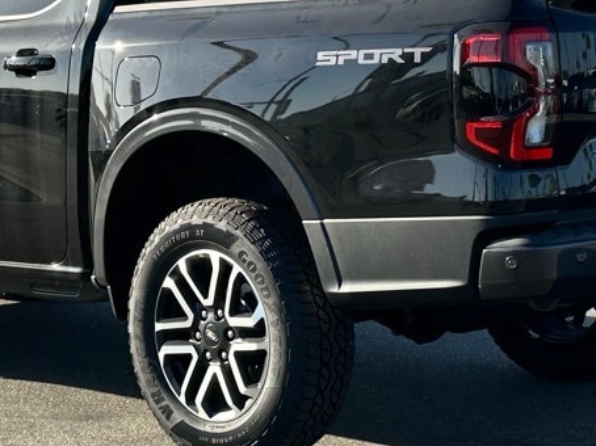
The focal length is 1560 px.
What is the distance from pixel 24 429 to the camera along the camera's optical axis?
220 inches

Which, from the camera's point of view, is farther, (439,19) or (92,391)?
(92,391)

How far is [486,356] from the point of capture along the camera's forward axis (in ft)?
22.1

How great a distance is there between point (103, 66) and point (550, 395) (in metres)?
2.13

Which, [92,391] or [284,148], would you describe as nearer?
[284,148]

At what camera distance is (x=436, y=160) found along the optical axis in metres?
4.43

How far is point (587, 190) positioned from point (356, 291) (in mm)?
733

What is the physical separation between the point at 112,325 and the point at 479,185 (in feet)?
11.6

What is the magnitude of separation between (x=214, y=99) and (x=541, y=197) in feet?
3.65

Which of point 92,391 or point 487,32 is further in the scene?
point 92,391

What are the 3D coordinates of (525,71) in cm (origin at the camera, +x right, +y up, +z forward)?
(63, 42, 434)

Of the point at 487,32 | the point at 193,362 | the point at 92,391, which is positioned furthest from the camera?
the point at 92,391

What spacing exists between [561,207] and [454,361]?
2272 mm

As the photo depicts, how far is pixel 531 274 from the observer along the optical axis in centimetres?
436

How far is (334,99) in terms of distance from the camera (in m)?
4.61

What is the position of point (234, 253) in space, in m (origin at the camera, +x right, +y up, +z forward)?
(-0.20, -0.10, 4.87)

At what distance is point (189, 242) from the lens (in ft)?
16.4

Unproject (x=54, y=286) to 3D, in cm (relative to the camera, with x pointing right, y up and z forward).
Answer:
(-87, -23, 558)

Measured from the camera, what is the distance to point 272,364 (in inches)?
188

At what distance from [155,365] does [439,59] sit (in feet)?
4.85

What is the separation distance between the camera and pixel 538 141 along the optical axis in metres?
4.37

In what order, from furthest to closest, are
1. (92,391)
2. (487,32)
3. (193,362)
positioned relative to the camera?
(92,391), (193,362), (487,32)

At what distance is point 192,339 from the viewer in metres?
5.09
